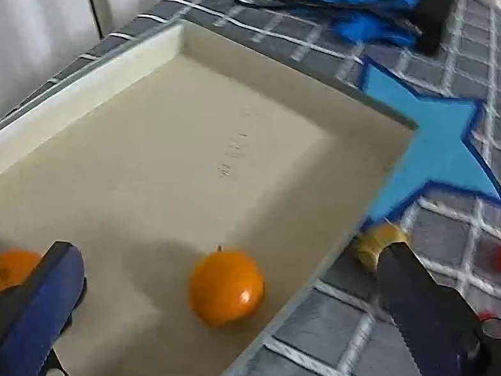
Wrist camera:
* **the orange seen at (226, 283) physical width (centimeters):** 3.4
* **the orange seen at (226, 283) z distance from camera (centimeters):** 15.7
